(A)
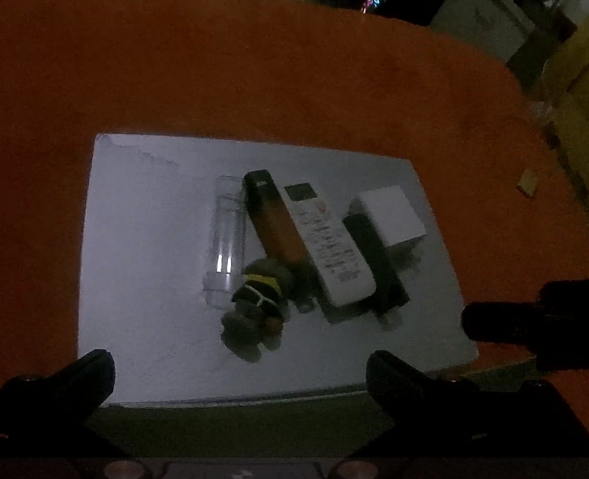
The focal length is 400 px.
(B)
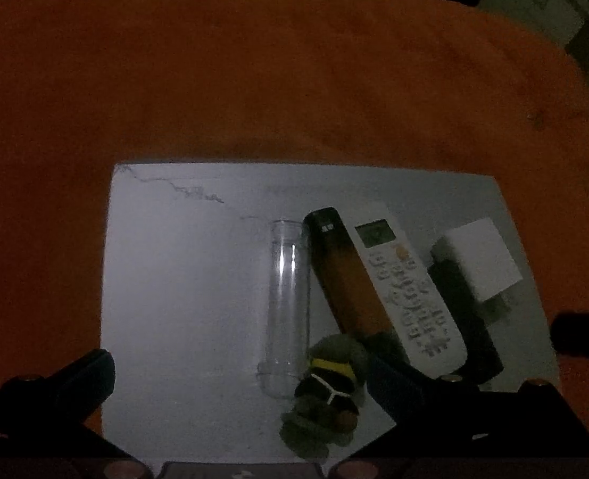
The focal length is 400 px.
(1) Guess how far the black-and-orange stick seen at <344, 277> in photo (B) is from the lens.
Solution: 25.4cm
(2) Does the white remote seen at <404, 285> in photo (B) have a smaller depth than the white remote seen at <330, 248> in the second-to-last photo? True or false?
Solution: true
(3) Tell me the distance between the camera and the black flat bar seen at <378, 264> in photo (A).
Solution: 34.0cm
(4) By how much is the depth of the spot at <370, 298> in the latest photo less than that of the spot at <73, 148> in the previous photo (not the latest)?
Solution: 10.6cm
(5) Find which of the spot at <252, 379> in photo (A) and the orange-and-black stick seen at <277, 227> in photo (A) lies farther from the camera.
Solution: the orange-and-black stick seen at <277, 227> in photo (A)
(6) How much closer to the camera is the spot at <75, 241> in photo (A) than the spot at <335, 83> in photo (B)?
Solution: 11.2cm
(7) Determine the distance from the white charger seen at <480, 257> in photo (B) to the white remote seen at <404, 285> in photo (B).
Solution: 7.1cm
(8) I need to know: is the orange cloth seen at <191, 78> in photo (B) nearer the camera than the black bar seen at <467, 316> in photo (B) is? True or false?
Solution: false
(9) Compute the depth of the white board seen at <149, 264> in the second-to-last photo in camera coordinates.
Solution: 29.1cm
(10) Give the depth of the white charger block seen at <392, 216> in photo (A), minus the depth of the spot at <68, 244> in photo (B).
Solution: 9.2cm
